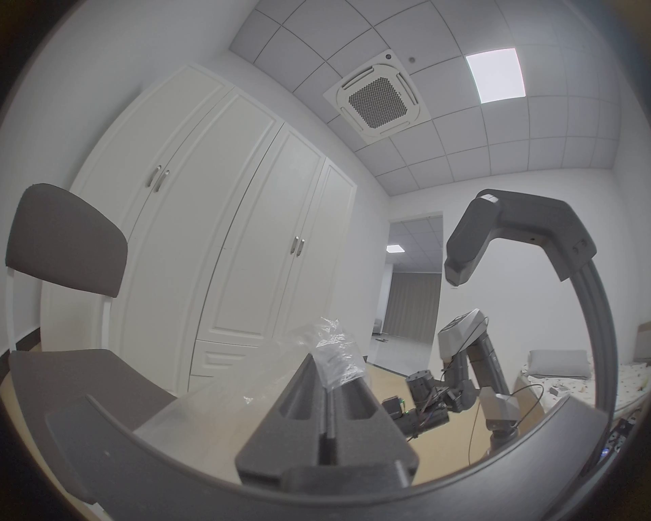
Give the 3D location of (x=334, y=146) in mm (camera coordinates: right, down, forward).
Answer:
(118, -1535, 2084)

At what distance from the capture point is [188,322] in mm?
626

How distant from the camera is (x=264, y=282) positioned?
0.899 meters

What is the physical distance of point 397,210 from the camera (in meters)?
2.987

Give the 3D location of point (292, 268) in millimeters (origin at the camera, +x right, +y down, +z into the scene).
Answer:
(-194, 42, 1019)

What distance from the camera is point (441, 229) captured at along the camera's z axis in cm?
360.5

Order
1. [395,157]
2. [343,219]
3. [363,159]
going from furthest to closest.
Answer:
[363,159], [395,157], [343,219]

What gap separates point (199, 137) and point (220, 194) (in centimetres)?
32.2

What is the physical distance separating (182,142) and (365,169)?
2.580 meters

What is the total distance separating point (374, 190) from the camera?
2744 millimetres

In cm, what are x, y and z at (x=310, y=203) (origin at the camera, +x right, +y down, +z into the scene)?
(-9.7, -38.0, 111.1)

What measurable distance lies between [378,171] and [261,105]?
225.1 cm

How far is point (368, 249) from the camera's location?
2563 millimetres

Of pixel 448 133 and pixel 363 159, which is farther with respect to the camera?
pixel 363 159

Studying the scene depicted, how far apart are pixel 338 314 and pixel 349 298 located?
27.9 cm

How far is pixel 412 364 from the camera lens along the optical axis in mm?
2628

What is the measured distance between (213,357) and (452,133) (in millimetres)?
2985

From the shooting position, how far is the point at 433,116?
1.415 metres

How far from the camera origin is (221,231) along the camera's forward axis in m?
0.743

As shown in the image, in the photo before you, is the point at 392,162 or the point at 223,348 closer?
the point at 223,348

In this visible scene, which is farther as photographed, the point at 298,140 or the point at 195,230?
the point at 298,140

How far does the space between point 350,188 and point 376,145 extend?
1.337m

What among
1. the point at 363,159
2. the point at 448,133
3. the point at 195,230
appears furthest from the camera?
the point at 363,159
